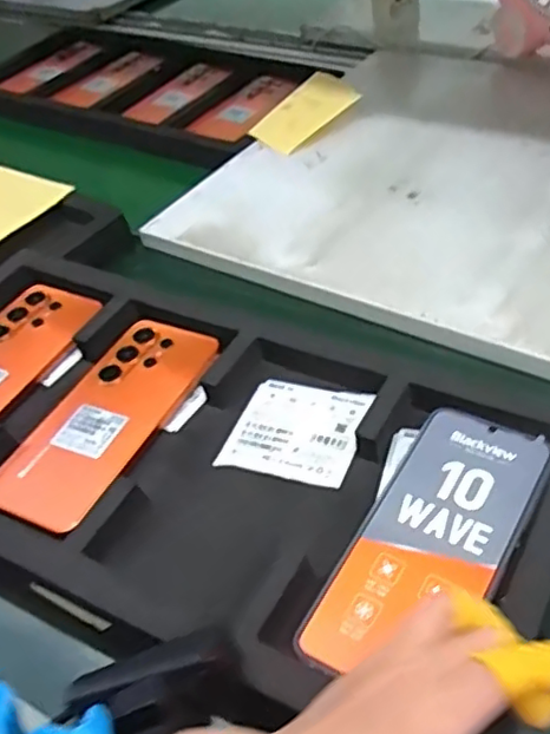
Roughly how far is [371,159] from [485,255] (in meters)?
0.203

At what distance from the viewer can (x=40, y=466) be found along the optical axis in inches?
18.07

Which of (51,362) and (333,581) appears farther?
(51,362)

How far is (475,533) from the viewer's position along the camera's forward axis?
0.350 metres

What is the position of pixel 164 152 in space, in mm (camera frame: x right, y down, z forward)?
(-126, -254, 857)

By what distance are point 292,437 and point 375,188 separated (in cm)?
32.5

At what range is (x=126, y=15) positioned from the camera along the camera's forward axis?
117.8 centimetres

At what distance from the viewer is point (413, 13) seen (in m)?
0.924

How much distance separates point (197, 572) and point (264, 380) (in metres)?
0.152

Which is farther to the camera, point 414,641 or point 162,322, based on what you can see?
point 162,322

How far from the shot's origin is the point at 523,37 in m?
0.811

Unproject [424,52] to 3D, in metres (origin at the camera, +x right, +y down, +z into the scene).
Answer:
(0.205, -0.421, 0.925)

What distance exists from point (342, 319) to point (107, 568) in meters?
0.267

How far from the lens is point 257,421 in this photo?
45.5 cm

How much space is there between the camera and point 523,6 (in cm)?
79.4

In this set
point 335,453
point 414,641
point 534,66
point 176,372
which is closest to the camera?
point 414,641

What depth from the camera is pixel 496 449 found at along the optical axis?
382 mm

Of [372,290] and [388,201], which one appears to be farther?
[388,201]

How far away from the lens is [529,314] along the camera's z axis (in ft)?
1.658

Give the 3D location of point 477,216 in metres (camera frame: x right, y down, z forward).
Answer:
(0.183, -0.134, 0.599)

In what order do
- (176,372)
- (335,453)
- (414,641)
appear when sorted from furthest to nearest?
(176,372) > (335,453) > (414,641)

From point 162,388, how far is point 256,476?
0.334ft

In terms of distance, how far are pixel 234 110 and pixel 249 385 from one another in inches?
20.42
